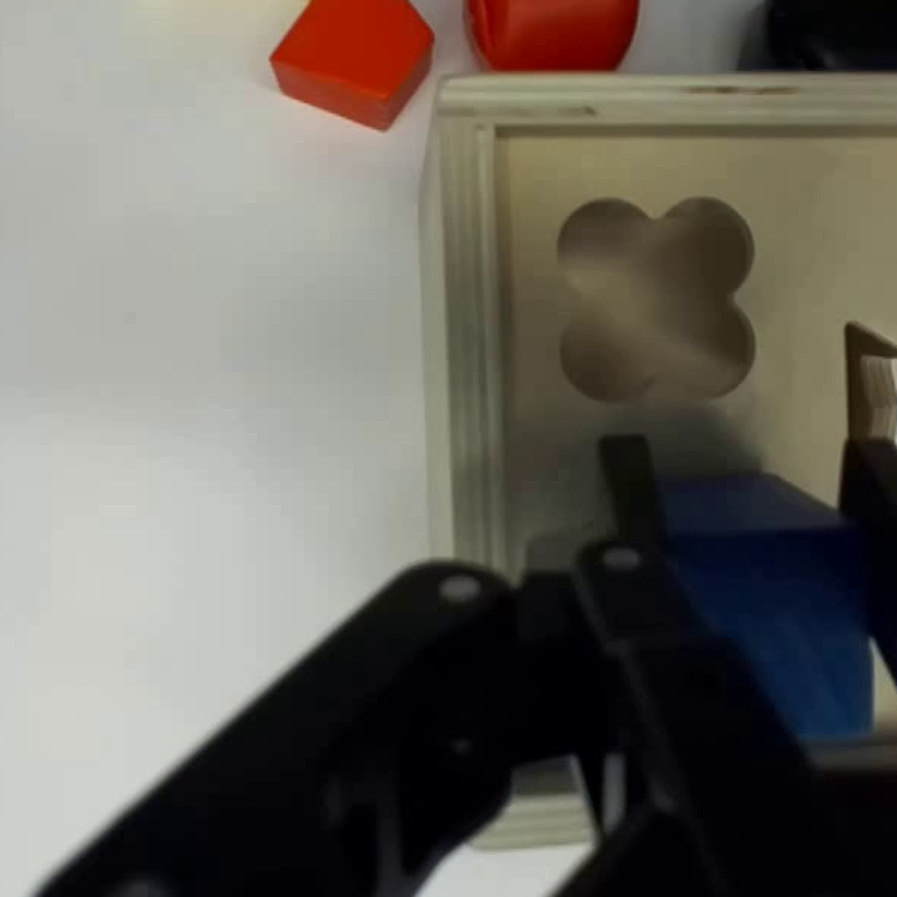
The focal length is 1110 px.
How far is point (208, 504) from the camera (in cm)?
32.4
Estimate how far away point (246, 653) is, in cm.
32.6
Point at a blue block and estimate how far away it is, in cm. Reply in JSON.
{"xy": [765, 547], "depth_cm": 14.8}
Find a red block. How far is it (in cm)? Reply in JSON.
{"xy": [356, 50], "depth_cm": 29.3}
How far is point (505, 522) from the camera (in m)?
0.204
